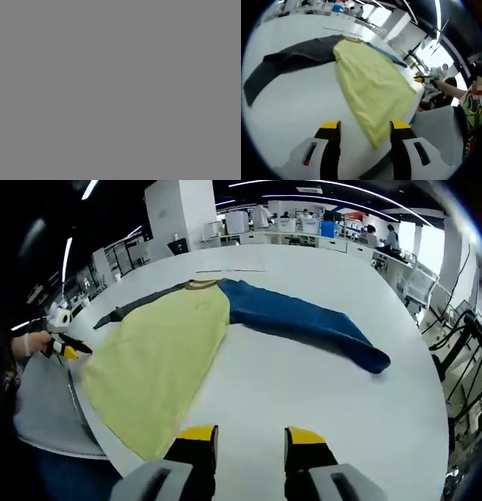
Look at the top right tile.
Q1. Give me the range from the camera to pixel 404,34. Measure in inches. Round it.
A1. 134 inches.

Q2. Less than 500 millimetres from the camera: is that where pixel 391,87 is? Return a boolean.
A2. True

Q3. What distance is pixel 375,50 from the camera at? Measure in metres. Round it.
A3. 0.41 metres.

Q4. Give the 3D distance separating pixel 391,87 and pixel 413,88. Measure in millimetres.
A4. 238 millimetres.

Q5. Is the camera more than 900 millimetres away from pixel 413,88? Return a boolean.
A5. False

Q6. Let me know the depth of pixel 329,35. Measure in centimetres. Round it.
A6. 28 centimetres.

